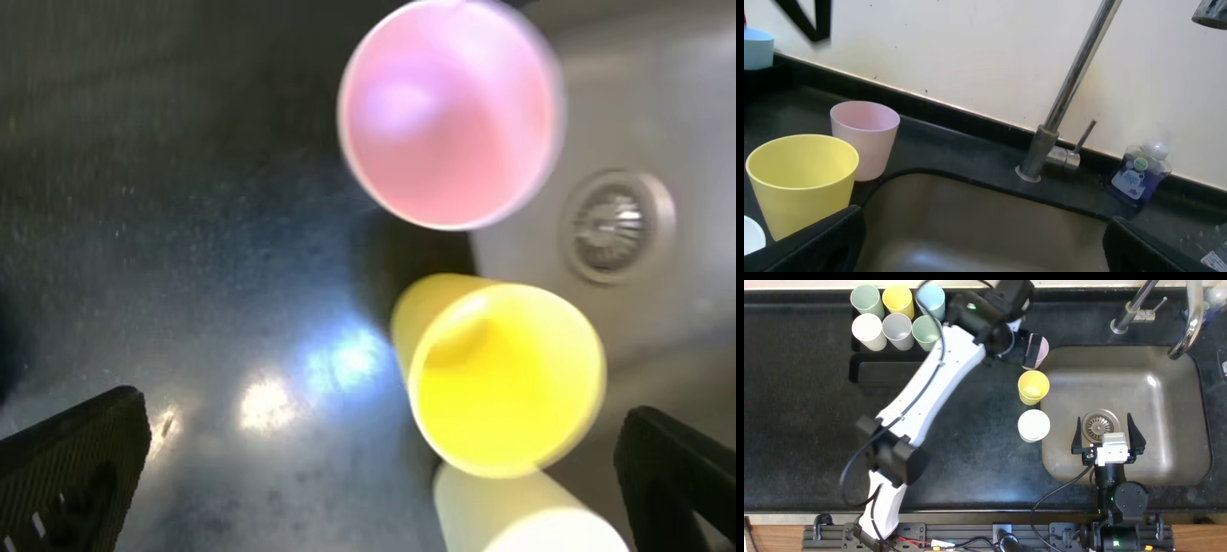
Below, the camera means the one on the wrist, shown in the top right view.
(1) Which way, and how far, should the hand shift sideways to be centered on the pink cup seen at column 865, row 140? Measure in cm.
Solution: 13.5 centimetres to the left, more or less.
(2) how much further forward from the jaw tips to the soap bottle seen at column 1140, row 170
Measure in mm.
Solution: Something like 281 millimetres.
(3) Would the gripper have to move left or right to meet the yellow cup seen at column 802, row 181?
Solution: left
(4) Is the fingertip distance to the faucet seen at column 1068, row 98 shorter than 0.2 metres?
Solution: No
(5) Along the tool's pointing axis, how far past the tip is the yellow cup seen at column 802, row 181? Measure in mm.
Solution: About 114 millimetres along the axis.
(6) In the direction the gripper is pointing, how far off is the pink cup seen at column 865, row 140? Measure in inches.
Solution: Looks like 6.6 inches.
